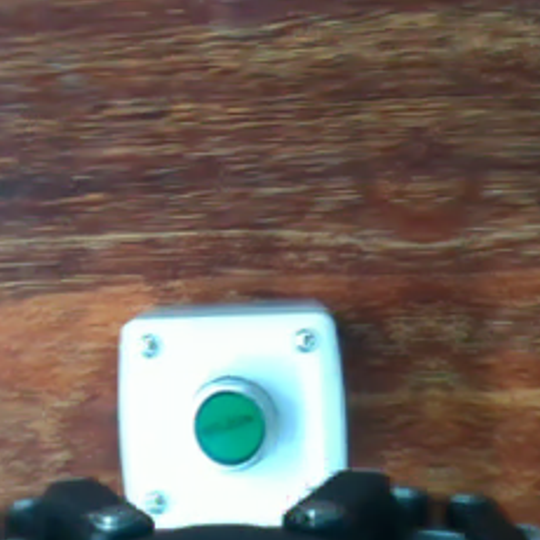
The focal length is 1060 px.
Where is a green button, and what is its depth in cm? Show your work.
Position in the image: (226, 419)
Opposite edges: (231, 393), (231, 466)
Size in pixels = 466 − 393 = 73 px
Actual size ≈ 2.3 cm
Depth = focal length × actual size / size in pixels = 1060 × 2.3 / 73 = 33.4 cm
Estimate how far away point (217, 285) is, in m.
0.42
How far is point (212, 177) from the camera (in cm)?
42.5
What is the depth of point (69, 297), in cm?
42.6
